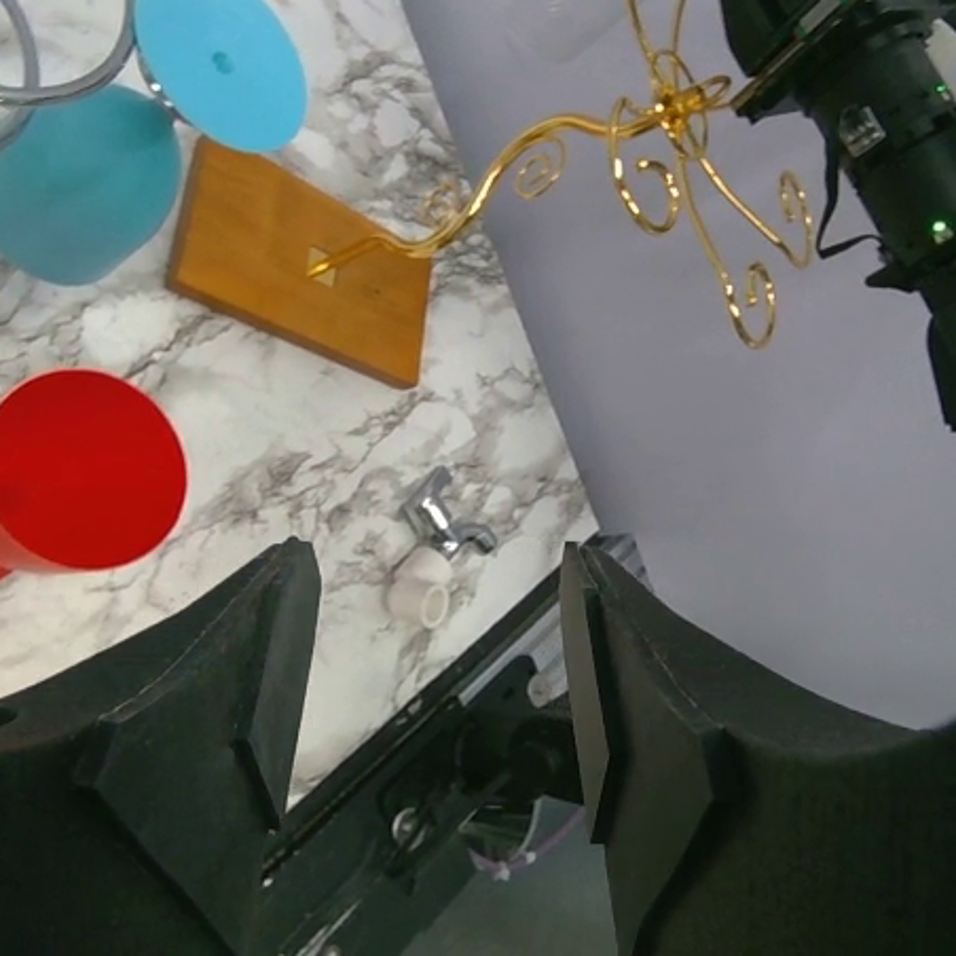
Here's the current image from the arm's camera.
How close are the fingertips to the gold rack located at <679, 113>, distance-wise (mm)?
Distance is 348 mm.
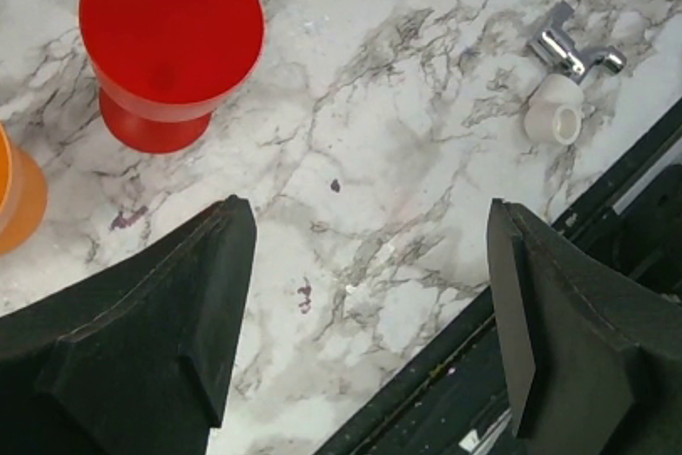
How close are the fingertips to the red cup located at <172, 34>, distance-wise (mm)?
Distance is 208 mm.
